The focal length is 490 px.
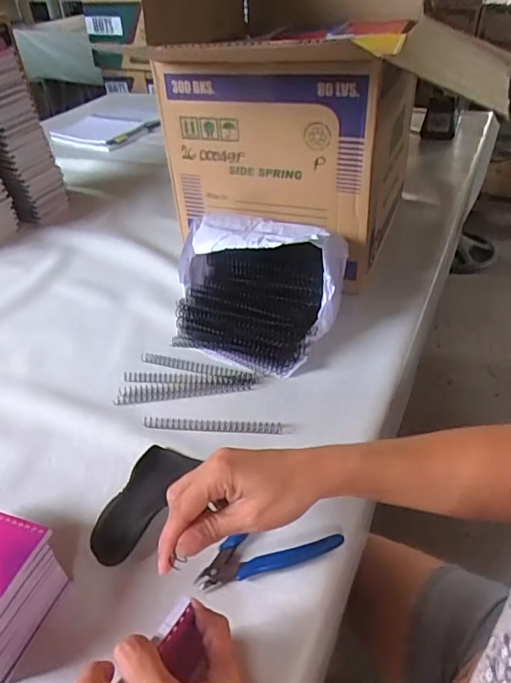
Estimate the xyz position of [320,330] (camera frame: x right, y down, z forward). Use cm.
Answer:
(7.7, -1.3, 58.8)

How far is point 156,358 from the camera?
60.2 cm

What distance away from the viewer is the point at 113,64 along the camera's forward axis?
221.6cm

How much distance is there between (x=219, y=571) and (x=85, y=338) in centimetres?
38.2

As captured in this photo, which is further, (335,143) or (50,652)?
(335,143)

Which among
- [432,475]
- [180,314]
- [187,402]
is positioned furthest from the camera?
[180,314]

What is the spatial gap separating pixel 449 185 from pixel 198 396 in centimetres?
69.2

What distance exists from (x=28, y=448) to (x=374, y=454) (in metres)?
0.361

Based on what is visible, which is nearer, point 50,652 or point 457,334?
point 50,652

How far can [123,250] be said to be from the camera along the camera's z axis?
2.671 ft

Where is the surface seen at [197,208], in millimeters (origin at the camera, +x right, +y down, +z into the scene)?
(-80, -183, 677)

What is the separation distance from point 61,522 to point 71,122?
118.9 cm

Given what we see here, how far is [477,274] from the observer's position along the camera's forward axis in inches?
78.77

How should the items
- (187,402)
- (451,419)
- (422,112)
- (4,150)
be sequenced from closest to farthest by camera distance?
(187,402) < (4,150) < (422,112) < (451,419)

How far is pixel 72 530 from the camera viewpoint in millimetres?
435

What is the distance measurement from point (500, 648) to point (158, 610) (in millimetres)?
243

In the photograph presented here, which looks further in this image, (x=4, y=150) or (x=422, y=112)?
(x=422, y=112)

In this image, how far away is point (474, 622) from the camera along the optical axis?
48.5 centimetres

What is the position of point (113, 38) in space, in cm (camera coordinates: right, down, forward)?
(-57.5, -122.1, 198.4)

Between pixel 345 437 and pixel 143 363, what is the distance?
25.9 cm

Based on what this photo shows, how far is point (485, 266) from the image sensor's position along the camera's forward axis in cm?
206.5

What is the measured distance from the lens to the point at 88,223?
902 mm

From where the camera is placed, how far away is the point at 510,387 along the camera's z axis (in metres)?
1.676
